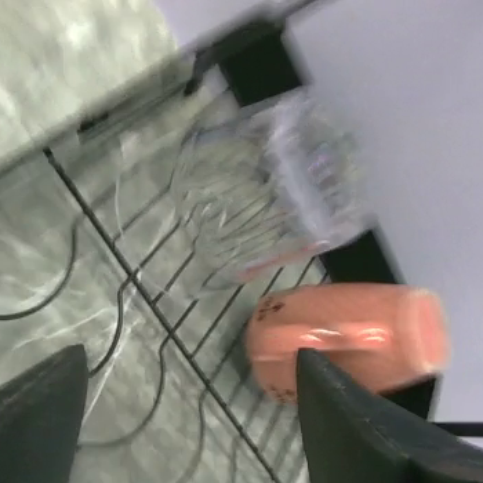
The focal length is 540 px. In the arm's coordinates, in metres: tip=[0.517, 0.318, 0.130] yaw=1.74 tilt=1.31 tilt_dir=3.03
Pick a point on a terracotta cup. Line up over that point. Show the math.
Terracotta cup: pixel (382, 333)
Spot straight below the gripper: (5, 392)
Error right in the picture ≈ 0.135 m
Error up in the picture ≈ 0.033 m
Picture right, in the arm's axes = (cos(yaw), sin(yaw)) = (cos(1.74), sin(1.74)) = (-0.168, 0.986)
Picture up, in the arm's axes = (-sin(yaw), cos(yaw)) = (-0.986, -0.168)
Move = error right · picture right + error up · picture up = 0.135 · (-0.168, 0.986) + 0.033 · (-0.986, -0.168) = (-0.055, 0.128) m
Goal = tip + move = (0.517, 0.318) + (-0.055, 0.128) = (0.462, 0.446) m
Length of the move = √((-0.055)² + 0.128²) = 0.139 m
Lined up before moving (within 0.02 m)? 0.139 ≥ 0.02, so no
